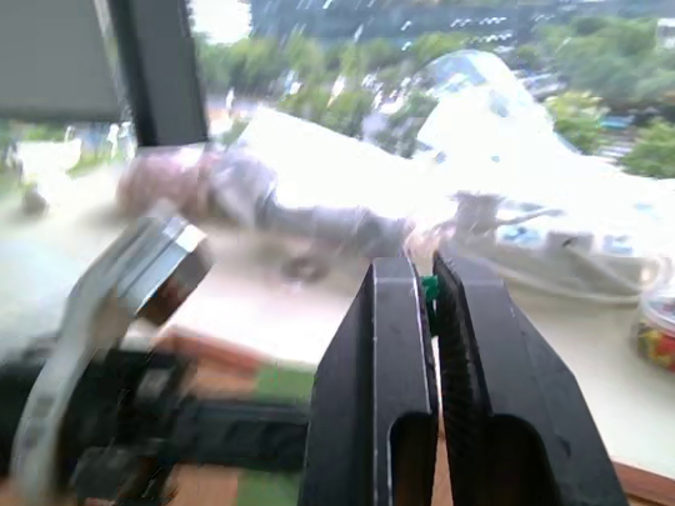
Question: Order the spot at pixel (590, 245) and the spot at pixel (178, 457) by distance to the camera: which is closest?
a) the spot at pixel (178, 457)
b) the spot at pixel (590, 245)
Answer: a) the spot at pixel (178, 457)

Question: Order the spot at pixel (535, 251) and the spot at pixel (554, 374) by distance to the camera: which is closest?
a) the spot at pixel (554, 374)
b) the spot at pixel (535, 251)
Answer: a) the spot at pixel (554, 374)

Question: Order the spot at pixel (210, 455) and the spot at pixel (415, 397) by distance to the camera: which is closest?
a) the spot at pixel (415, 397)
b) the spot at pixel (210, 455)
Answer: a) the spot at pixel (415, 397)

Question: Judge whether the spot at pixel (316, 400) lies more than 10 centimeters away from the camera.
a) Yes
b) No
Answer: b) No

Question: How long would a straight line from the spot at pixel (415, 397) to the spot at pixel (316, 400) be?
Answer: 1.3 centimeters

